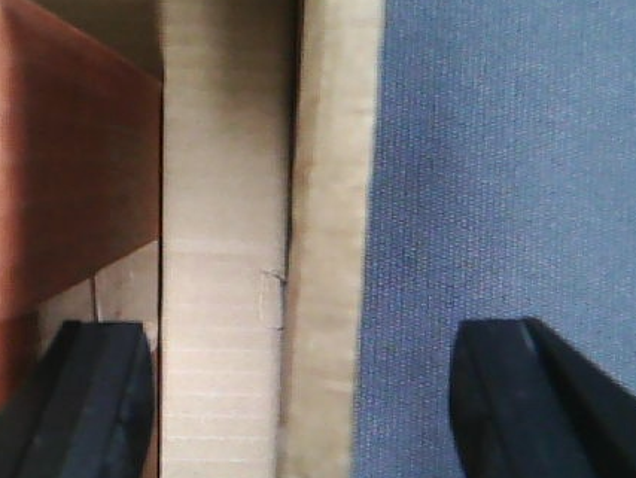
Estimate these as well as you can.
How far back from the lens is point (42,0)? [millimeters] Approximately 259 millimeters.
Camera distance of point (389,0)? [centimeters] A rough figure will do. Estimated at 26 centimeters.
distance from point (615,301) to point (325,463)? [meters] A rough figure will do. Roughly 0.22 meters.
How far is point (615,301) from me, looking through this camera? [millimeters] Its depth is about 274 millimeters.
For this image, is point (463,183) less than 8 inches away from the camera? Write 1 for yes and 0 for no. 0
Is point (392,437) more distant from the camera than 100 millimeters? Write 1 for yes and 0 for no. 1
